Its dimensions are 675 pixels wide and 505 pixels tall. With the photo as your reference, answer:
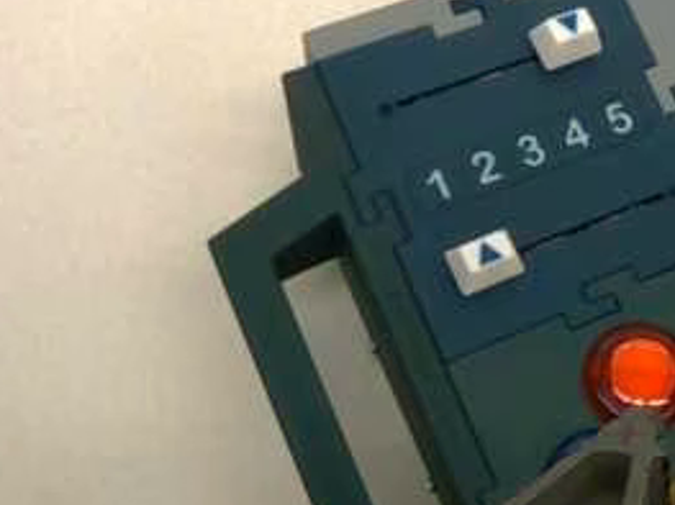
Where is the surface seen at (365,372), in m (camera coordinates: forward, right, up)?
(0.397, 0.011, -0.042)

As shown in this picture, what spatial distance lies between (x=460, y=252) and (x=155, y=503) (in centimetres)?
15.0

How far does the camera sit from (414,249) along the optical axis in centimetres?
32.4

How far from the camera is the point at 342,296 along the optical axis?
0.404 metres

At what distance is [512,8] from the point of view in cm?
34.6

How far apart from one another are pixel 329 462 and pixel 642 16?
6.61 inches

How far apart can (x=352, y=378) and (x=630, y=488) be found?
0.965 ft

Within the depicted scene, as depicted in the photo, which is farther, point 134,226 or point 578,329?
point 134,226

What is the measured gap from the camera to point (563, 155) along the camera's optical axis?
33.1cm

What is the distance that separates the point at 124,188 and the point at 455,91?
5.62 inches

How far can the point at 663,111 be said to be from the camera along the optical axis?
335 millimetres

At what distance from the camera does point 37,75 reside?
1.448ft

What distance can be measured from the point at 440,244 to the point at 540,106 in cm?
5.4

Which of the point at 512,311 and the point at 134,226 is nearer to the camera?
the point at 512,311

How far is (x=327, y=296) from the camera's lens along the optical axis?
0.404 metres

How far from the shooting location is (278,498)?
39.3cm

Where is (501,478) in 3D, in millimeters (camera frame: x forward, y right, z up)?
(305, 45, -62)

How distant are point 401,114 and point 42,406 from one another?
16.3cm

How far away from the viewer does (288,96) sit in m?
0.346

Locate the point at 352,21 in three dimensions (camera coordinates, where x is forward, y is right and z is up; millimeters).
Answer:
(345, 6, 70)

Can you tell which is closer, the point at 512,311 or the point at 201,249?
the point at 512,311
